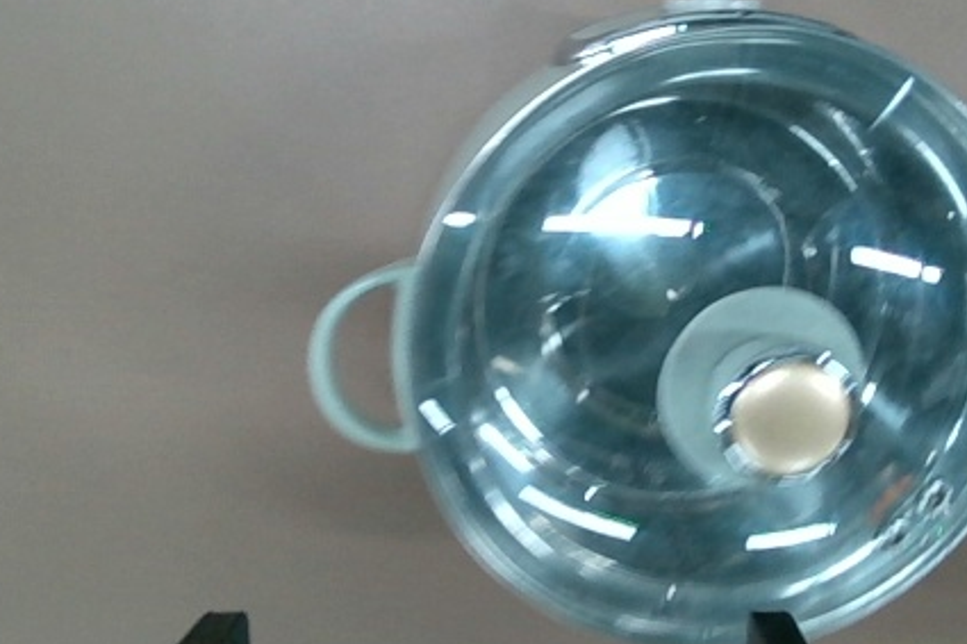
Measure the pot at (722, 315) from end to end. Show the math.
Physical span ≈ 22.2 cm
Endpoints: (507, 583), (934, 80)
Span in the image = sqrt((934 - 507)^2 + (583 - 80)^2) = 660 px
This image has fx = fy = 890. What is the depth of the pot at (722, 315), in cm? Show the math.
Distance from the camera = focal length * physical span / span in the image = 890 * 22.2 / 660 = 29.9 cm
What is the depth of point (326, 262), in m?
0.428
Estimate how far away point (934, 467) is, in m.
0.321
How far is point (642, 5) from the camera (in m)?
0.416
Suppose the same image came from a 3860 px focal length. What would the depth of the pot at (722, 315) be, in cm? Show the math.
Distance from the camera = focal length * physical span / span in the image = 3860 * 22.2 / 660 = 129.8 cm
